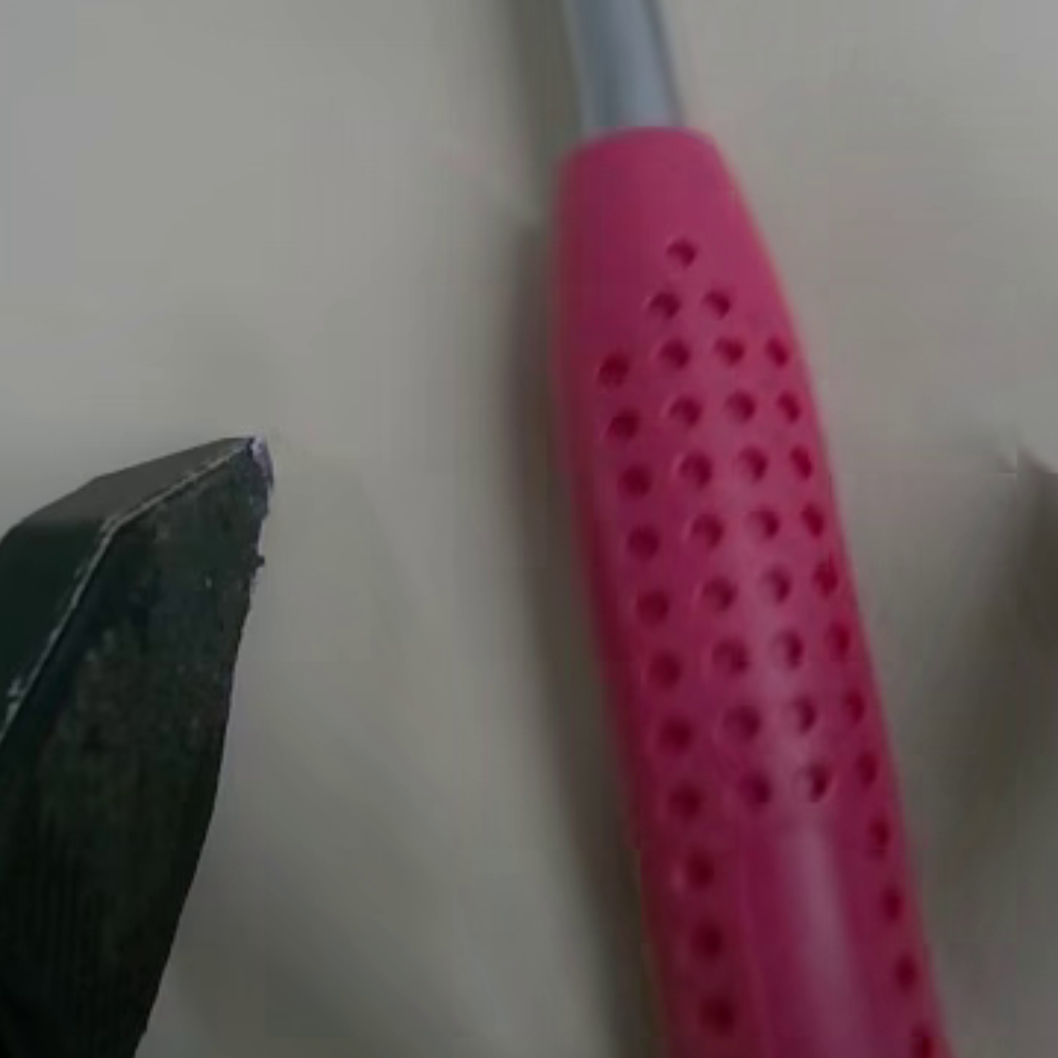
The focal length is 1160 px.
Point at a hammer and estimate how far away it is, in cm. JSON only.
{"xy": [794, 983], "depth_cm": 7.7}
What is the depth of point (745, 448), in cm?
8.8
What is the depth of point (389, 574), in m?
0.096
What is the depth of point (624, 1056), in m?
0.085
